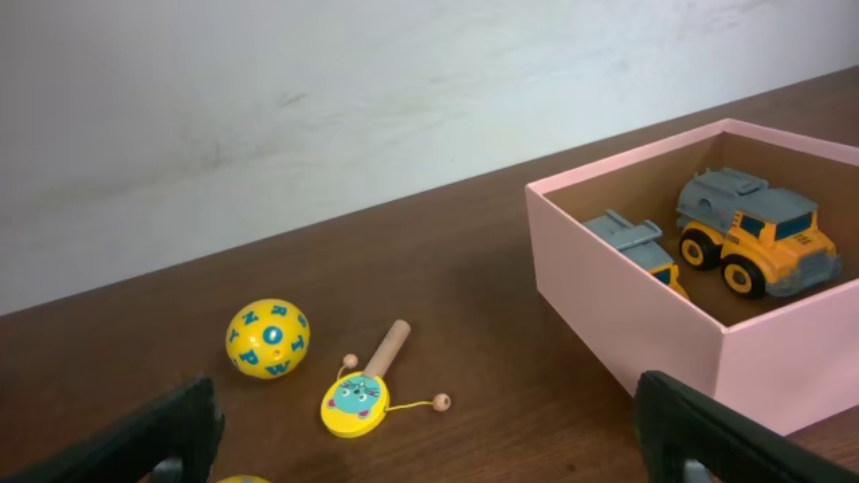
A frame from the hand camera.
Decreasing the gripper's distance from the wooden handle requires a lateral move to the left.
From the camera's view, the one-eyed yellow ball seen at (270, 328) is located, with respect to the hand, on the left.
